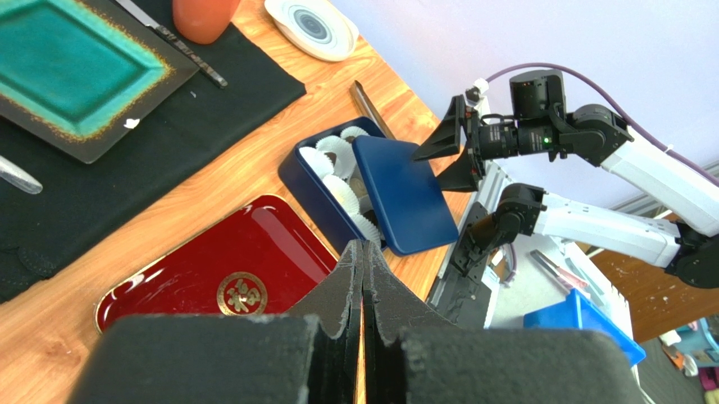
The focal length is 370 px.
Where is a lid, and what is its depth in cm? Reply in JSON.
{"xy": [413, 212], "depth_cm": 54.2}
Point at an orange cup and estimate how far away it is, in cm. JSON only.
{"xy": [210, 24], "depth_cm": 50.7}
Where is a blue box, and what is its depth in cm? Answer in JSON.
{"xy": [575, 313], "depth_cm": 59.5}
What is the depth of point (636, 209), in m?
0.83
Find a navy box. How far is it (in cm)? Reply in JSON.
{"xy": [303, 183], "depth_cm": 48.7}
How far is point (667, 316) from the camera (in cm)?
240.1
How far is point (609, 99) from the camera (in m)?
0.75
